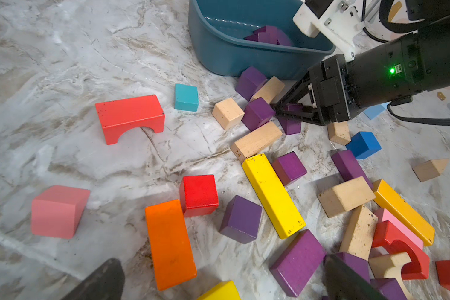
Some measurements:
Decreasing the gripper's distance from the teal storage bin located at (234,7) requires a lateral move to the right.
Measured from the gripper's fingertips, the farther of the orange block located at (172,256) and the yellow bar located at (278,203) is the yellow bar.
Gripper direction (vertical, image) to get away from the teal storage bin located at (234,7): down.
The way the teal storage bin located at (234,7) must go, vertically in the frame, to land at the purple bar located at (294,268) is down.
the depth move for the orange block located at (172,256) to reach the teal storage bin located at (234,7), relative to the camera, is farther
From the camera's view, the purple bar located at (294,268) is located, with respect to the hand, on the right.
